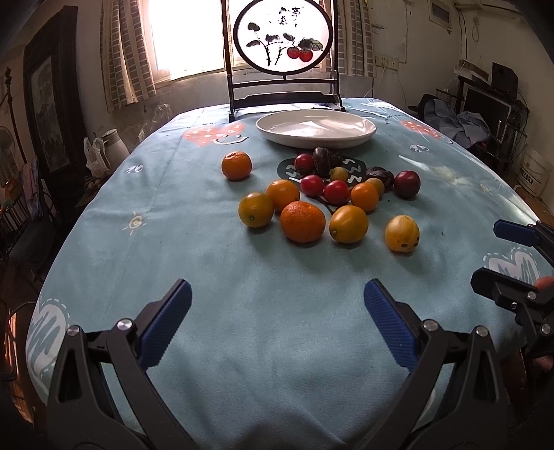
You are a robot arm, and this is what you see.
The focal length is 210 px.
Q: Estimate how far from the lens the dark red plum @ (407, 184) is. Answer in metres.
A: It's roughly 0.245 metres from the lens.
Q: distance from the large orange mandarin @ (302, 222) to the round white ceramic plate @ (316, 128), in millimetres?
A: I'd say 340 millimetres.
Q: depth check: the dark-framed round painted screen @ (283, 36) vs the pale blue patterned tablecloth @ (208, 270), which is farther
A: the dark-framed round painted screen
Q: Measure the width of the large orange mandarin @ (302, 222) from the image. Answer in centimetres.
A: Somewhere near 4.4 centimetres.
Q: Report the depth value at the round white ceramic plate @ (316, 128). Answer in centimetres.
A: 45.2 centimetres.
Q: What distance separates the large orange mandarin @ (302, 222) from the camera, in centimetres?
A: Roughly 19.4 centimetres.
